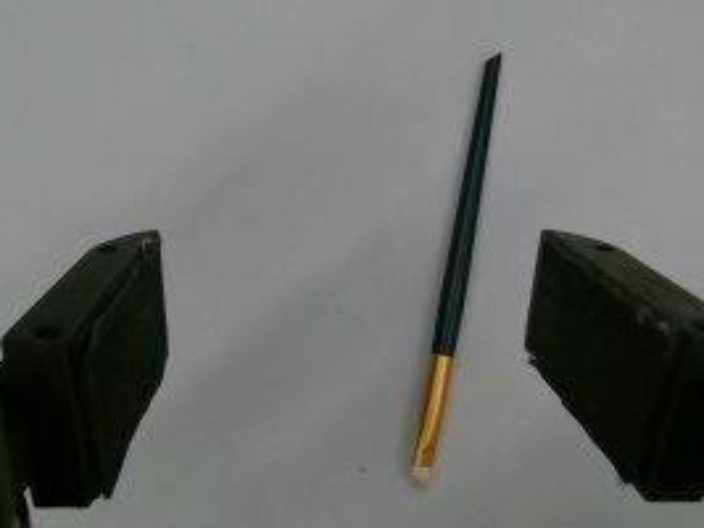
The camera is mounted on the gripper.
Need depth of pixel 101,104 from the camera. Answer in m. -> 0.207m.
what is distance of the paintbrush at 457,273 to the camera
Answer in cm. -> Maybe 19.4cm.
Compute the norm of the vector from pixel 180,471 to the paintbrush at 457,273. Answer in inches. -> Somewhere around 4.4in.
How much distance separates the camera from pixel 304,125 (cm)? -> Around 20.6cm.
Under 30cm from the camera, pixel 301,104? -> Yes
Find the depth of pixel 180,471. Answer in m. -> 0.184m, roughly.
